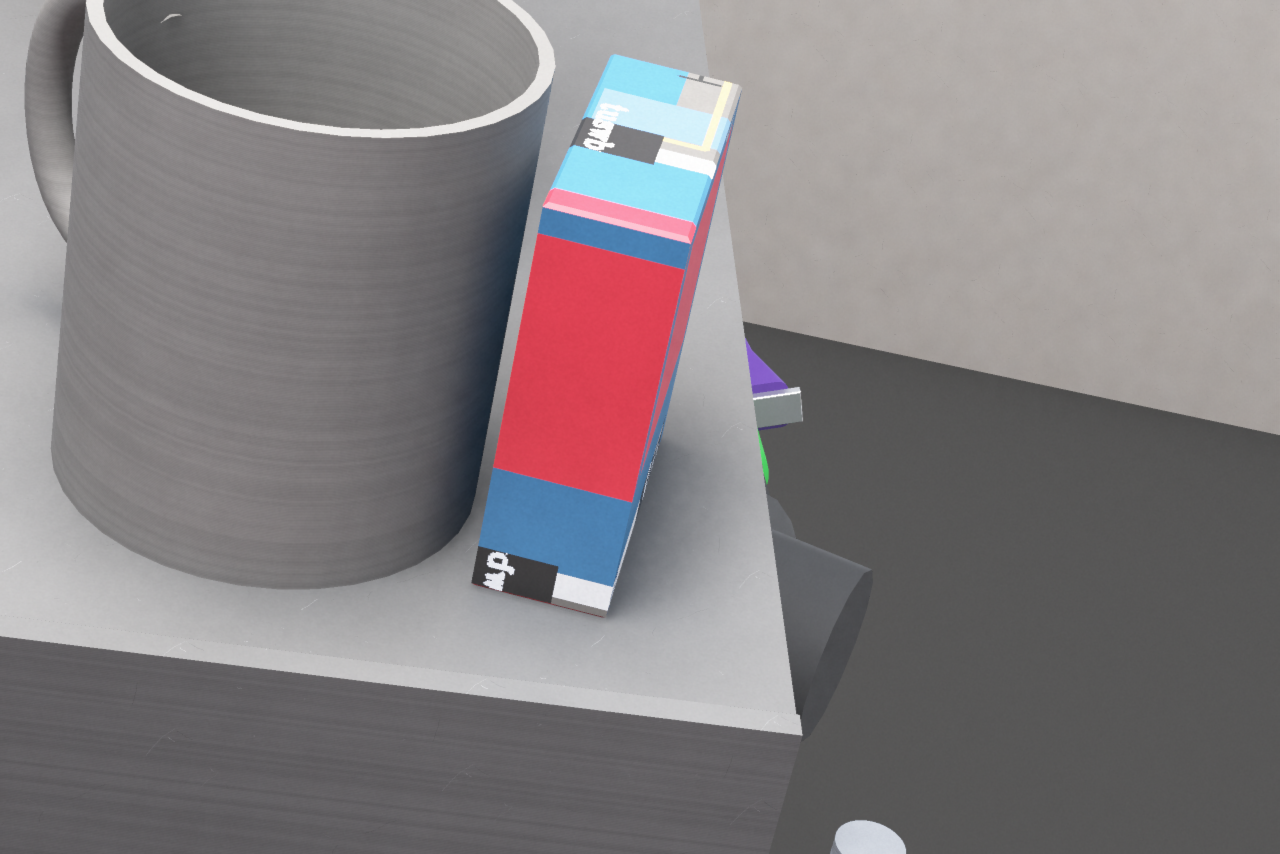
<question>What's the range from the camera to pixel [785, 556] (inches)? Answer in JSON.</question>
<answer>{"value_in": 51.3}</answer>
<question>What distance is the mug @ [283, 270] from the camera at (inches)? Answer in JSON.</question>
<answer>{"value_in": 18.3}</answer>
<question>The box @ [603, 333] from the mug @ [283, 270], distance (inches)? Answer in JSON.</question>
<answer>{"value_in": 2.4}</answer>
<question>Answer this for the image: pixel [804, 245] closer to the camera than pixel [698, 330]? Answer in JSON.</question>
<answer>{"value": false}</answer>
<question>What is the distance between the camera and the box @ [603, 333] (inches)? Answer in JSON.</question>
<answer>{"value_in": 18.9}</answer>
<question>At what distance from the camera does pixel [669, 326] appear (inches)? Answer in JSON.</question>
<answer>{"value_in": 18.8}</answer>
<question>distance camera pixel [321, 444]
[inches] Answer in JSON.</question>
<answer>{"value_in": 19.1}</answer>
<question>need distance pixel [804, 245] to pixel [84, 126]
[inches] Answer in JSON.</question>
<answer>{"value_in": 133.0}</answer>
